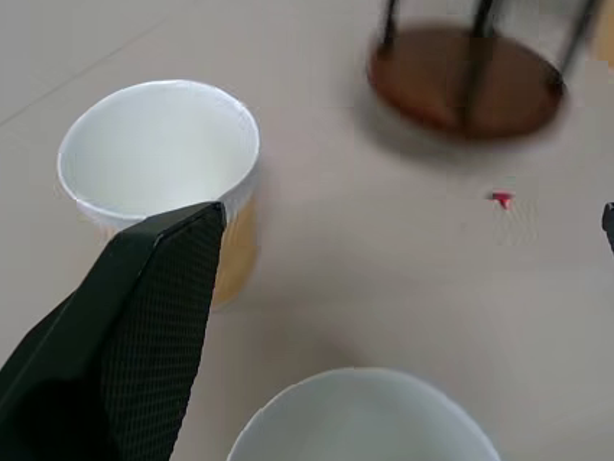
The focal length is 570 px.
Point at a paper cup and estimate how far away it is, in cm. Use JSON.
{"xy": [356, 444], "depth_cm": 18.1}
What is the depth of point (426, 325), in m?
0.26
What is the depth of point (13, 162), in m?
0.32
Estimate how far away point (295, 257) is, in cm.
28.4
